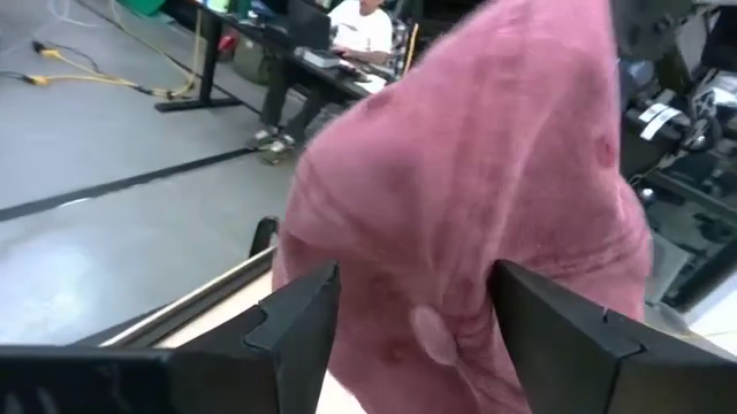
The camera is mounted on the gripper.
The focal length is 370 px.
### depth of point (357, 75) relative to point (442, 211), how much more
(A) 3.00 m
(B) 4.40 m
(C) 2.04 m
C

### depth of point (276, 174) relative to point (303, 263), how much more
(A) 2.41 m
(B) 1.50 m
A

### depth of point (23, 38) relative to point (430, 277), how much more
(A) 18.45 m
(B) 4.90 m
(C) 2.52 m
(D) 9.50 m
C

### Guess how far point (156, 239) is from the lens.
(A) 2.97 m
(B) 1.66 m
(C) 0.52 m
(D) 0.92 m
B

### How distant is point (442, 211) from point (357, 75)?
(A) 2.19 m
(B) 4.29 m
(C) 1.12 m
A

